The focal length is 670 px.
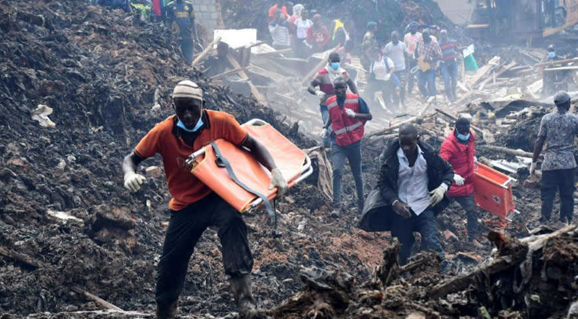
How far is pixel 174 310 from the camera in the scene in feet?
18.1

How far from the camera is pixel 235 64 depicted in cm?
1984

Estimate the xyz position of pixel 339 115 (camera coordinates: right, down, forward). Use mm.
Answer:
(818, -715, 10844)

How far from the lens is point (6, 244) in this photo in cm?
679

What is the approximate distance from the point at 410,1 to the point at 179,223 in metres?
27.7

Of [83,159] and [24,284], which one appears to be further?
[83,159]

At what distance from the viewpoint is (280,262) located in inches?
305

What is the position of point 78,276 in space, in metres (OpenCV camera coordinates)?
(-2.06, 1.15, 6.58)

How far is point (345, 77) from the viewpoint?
12.7 m

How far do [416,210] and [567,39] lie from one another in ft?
78.1

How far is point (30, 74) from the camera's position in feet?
37.0

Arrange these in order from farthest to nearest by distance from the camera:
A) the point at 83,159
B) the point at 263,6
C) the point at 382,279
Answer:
the point at 263,6, the point at 83,159, the point at 382,279

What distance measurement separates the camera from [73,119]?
11.1 m

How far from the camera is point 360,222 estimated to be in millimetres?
8062

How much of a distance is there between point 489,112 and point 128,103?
8.21 metres

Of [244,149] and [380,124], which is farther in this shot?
[380,124]

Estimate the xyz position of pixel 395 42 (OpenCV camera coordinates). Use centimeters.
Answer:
(364, -399, 2292)

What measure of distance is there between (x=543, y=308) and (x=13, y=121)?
8486 mm

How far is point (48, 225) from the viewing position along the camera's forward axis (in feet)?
25.1

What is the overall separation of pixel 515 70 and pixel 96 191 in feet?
63.9

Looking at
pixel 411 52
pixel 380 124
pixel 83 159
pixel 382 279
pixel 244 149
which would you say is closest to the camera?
pixel 382 279

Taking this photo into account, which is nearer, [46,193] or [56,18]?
[46,193]

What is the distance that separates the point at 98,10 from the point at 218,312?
12364 mm
